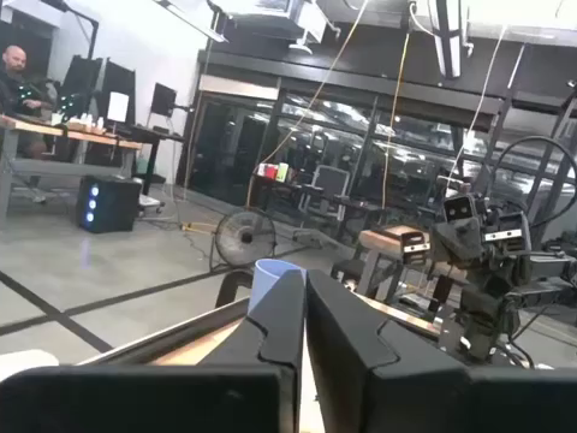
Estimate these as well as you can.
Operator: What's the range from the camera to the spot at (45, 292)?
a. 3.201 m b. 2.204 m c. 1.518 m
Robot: b
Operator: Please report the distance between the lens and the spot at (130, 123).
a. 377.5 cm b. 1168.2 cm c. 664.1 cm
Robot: a
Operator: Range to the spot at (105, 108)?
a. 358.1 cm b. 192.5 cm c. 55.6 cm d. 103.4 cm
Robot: a
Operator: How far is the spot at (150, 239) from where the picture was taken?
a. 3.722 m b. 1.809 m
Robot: a
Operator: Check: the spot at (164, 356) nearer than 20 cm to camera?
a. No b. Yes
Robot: a
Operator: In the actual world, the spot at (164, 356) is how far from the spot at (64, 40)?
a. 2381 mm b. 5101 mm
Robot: b
